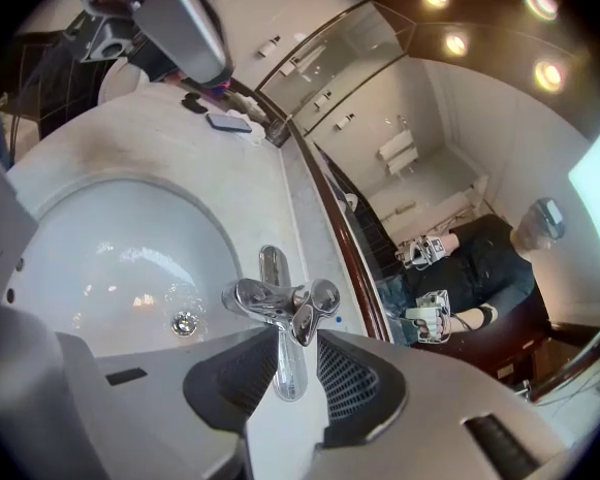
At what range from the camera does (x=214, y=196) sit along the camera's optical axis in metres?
0.28

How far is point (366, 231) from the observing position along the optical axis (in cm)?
181.4

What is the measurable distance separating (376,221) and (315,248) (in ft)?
5.45

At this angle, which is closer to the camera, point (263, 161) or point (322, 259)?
point (322, 259)

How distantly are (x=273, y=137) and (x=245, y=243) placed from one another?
2.250ft

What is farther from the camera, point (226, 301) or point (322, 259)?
point (322, 259)

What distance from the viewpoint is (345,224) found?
12.64 inches

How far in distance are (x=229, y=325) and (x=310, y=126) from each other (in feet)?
4.67

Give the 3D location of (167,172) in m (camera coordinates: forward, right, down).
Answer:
(0.221, -0.238, -0.126)

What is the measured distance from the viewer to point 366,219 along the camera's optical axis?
183.7 centimetres

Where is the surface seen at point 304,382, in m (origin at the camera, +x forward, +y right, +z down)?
(0.193, 0.008, 0.226)

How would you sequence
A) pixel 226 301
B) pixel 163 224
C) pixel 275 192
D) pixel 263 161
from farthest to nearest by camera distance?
1. pixel 263 161
2. pixel 275 192
3. pixel 163 224
4. pixel 226 301

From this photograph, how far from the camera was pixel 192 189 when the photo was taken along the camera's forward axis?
0.25 m

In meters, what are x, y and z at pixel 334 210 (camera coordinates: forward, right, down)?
(0.350, 0.078, -0.068)

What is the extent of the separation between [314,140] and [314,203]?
112.4 cm

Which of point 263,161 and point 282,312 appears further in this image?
point 263,161

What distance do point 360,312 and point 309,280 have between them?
13.6cm

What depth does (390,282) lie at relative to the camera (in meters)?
0.79

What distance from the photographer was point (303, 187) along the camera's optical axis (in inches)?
18.49

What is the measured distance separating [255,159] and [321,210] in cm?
30.6

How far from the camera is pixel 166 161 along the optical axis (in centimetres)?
22.9

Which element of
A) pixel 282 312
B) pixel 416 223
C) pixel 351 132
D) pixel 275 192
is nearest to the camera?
pixel 282 312

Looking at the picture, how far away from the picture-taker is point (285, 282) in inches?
11.40
